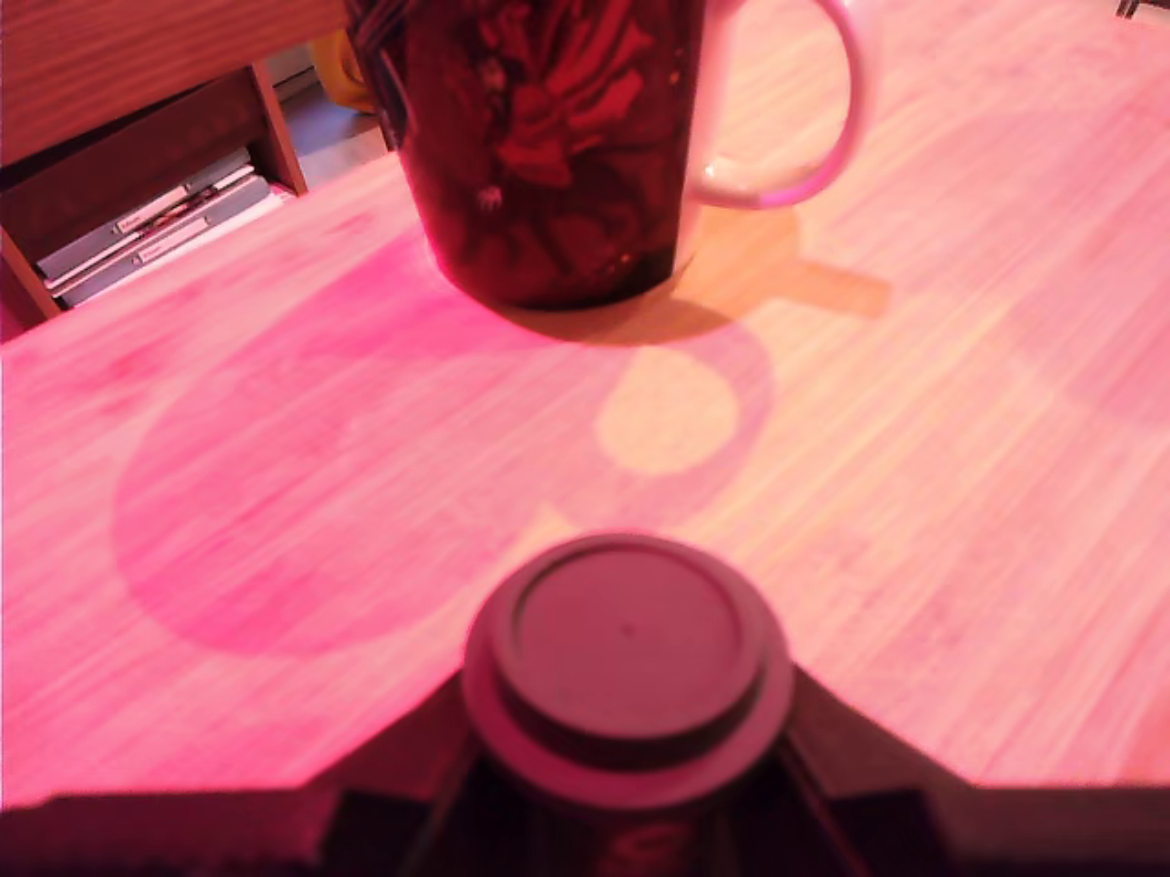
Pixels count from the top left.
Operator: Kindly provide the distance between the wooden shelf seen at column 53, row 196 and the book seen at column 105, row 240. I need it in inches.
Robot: 3.4
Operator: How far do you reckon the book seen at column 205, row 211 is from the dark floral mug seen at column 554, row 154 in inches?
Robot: 46.1
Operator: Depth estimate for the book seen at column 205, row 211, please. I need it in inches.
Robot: 45.7
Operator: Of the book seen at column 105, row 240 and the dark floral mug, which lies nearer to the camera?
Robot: dark floral mug
